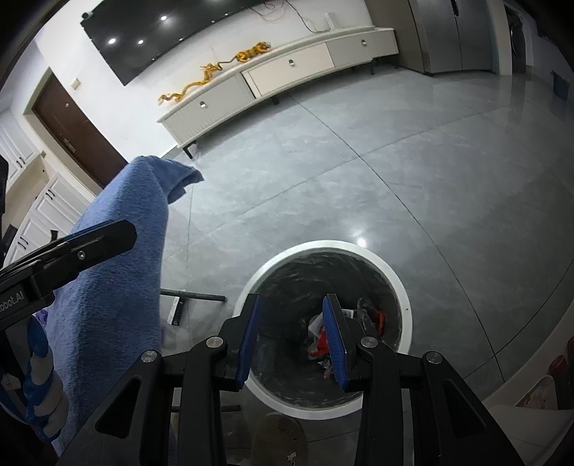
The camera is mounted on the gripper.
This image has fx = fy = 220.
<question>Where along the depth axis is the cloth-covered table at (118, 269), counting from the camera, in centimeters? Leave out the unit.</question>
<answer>21.1</answer>
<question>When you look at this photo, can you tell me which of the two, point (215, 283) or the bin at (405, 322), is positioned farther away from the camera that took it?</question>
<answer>point (215, 283)</answer>
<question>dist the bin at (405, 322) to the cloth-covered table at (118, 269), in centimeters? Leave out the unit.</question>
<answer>34.8</answer>
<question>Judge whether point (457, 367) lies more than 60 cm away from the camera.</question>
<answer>no</answer>
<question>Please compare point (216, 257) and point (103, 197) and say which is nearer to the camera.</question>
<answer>point (103, 197)</answer>
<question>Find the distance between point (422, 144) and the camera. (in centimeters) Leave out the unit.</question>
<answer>68.7</answer>
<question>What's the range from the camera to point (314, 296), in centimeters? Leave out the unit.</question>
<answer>41.3</answer>
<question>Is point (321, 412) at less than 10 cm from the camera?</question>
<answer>no</answer>
